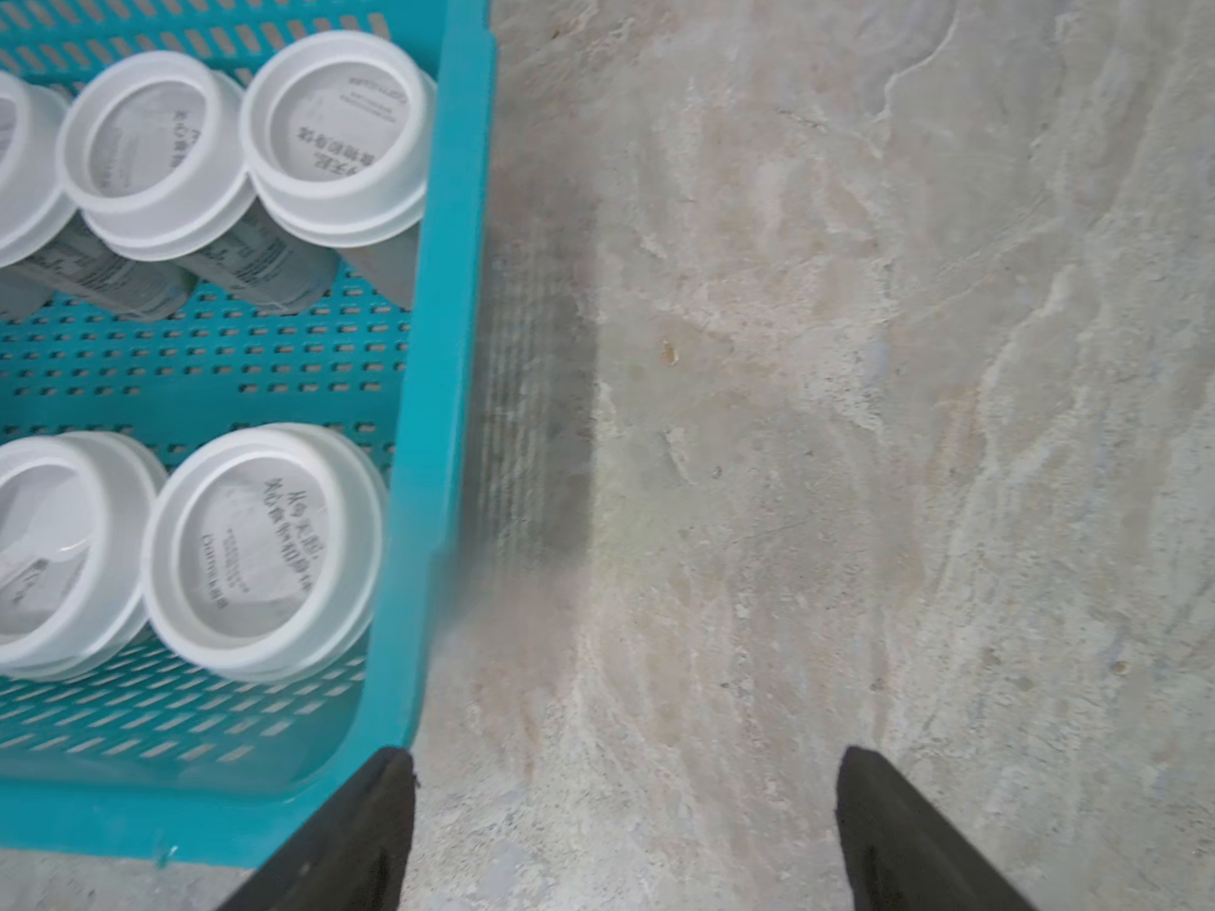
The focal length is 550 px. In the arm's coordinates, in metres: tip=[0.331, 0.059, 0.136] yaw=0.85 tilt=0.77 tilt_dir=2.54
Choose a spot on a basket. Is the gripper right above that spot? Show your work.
Basket: at (459, 279)
Spot straight below the gripper: (666, 693)
Error right in the image ~ -0.047 m
Error up in the image ~ 0.102 m
Image right, in the arm's axes = (cos(yaw), sin(yaw)) = (cos(0.85), sin(0.85)) = (0.660, 0.751)
Image up, in the arm's axes = (-sin(yaw), cos(yaw)) = (-0.751, 0.660)
Move = error right * image right + error up * image up = -0.047 * (0.660, 0.751) + 0.102 * (-0.751, 0.660) = (-0.108, 0.032) m
Goal = tip + move = (0.331, 0.059) + (-0.108, 0.032) = (0.223, 0.091) m
Distance to move = sqrt((-0.108)**2 + 0.032**2) = 0.113 m
Lined up (within 0.02 m)? 0.113 >= 0.02, so no
